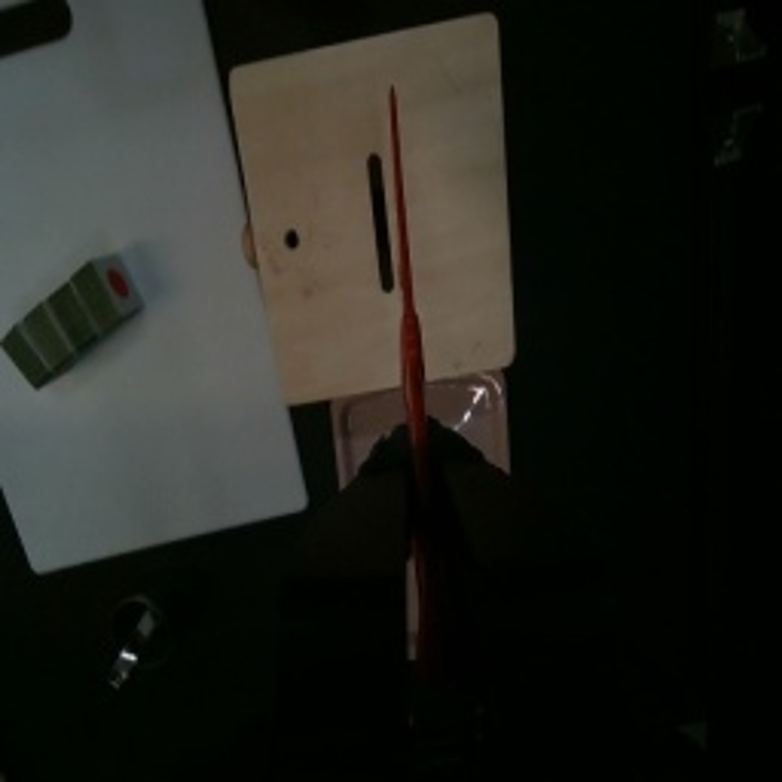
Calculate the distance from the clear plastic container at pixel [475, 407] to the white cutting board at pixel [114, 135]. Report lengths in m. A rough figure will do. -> 0.33
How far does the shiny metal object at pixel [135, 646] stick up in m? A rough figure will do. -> 0.07
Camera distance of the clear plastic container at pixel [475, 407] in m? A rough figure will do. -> 0.42
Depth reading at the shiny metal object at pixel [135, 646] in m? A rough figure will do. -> 0.40
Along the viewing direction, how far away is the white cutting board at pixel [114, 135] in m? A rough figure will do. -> 0.37
